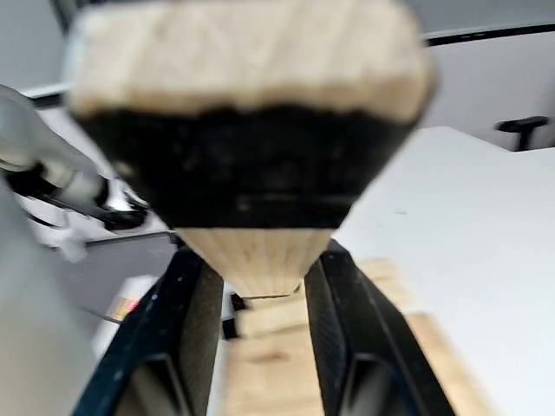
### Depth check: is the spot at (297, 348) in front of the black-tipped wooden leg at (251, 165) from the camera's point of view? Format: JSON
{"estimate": false}

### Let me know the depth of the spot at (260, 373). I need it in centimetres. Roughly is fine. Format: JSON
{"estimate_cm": 26}

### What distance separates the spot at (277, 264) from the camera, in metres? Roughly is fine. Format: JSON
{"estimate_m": 0.06}

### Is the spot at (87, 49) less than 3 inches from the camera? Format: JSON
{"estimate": true}

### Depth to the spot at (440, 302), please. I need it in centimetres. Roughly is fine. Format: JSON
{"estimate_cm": 32}

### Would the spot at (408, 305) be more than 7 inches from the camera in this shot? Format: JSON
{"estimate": true}

